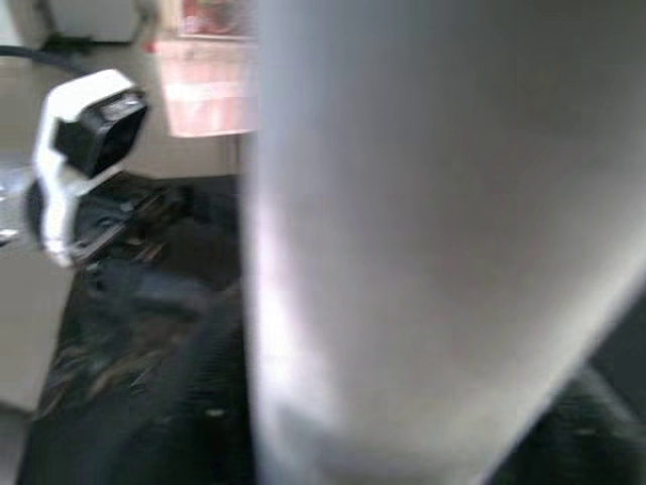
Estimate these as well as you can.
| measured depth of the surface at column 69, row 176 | 0.22 m |
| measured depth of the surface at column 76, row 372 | 0.24 m |
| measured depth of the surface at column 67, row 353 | 0.25 m |
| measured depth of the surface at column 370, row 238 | 0.05 m |
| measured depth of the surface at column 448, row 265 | 0.05 m |
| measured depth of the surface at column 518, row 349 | 0.05 m |
